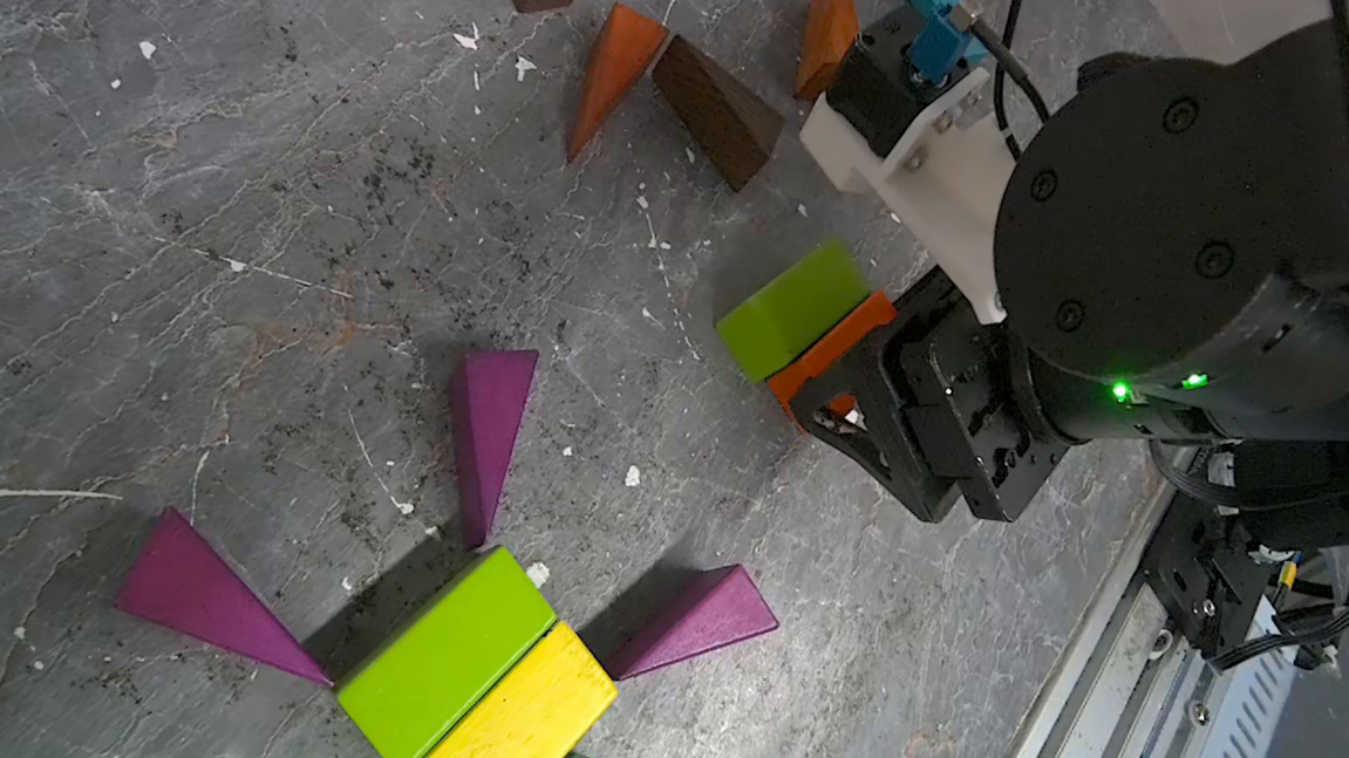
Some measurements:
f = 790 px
the green rectangular brick located at (478, 626) measured width: 1 in
